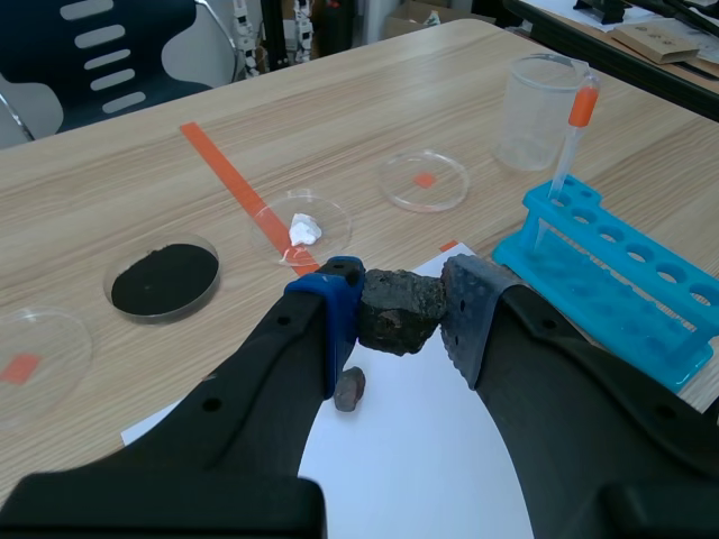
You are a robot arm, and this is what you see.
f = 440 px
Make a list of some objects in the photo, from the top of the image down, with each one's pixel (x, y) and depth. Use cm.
1. cardboard box: [657, 44], 64.3 cm
2. dark blue chair: [101, 60], 98.8 cm
3. clear plastic beaker: [540, 91], 40.1 cm
4. clear petri dish: [427, 181], 44.8 cm
5. crumpled white paper: [303, 229], 37.8 cm
6. clear petri dish: [267, 236], 39.1 cm
7. black powder: [171, 277], 35.3 cm
8. clear petri dish: [164, 279], 35.2 cm
9. blue test tube rack: [643, 302], 33.1 cm
10. clear petri dish: [45, 353], 30.9 cm
11. white paper sheet: [420, 456], 26.9 cm

